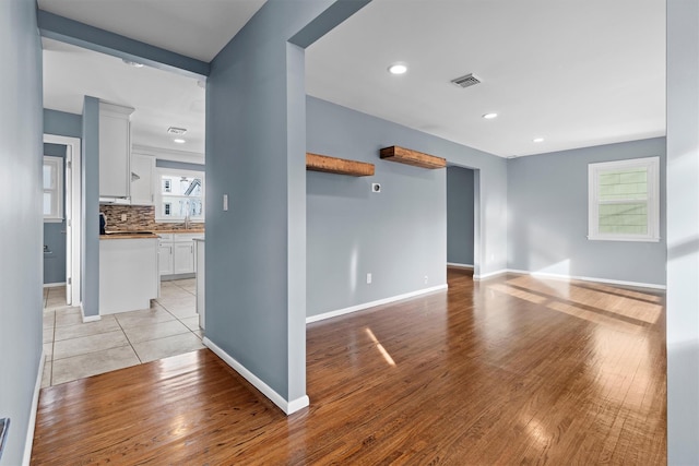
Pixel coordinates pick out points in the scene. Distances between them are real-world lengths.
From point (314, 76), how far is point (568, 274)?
5984 mm

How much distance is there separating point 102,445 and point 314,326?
2084 millimetres

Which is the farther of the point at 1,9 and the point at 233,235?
the point at 233,235

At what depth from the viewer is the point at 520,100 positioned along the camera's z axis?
3.84m

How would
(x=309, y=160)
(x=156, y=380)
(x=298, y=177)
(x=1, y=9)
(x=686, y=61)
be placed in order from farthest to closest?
(x=309, y=160) → (x=156, y=380) → (x=298, y=177) → (x=1, y=9) → (x=686, y=61)

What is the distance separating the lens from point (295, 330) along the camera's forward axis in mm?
2051

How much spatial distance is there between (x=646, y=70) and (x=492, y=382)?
123 inches

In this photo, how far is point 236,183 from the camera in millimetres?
2562

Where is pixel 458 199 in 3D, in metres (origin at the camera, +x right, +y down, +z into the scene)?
(2.54, -0.79, 7.95)

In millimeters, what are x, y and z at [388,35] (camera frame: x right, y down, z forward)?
(289, -1471, 2531)

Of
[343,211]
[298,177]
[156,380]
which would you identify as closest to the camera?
[298,177]

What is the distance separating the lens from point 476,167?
20.7 feet

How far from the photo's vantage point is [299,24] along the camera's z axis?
1.87m

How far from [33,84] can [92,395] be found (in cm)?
197

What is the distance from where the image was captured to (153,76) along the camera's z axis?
3.26m

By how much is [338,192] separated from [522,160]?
4.89 meters

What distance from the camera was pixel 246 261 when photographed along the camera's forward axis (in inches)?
96.4

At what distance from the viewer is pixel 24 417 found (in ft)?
5.22

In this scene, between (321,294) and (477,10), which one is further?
(321,294)

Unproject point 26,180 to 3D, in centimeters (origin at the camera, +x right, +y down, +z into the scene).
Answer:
(-170, -28, 179)

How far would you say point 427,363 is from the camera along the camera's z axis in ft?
8.83

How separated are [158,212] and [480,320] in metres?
6.14

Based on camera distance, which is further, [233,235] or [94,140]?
[94,140]
